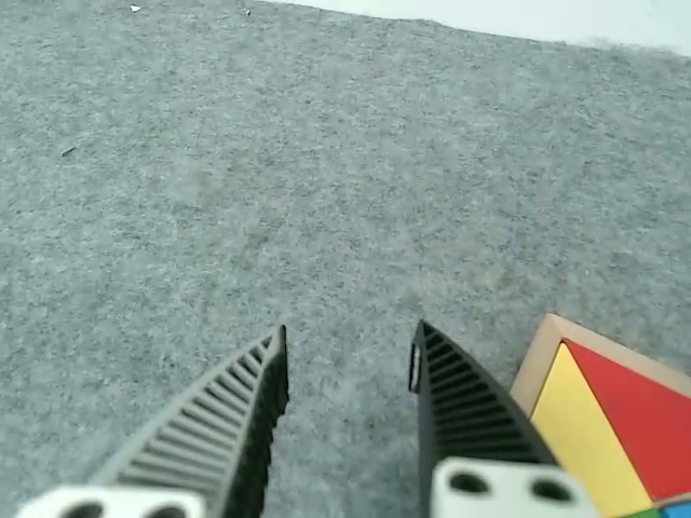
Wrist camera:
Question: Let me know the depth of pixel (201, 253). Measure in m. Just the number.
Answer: 0.24

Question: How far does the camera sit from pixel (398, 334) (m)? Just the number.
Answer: 0.21

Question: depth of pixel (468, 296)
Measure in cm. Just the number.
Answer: 22

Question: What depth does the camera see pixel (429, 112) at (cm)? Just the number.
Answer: 28

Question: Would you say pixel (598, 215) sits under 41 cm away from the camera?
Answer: yes

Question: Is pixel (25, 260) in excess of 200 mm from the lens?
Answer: yes

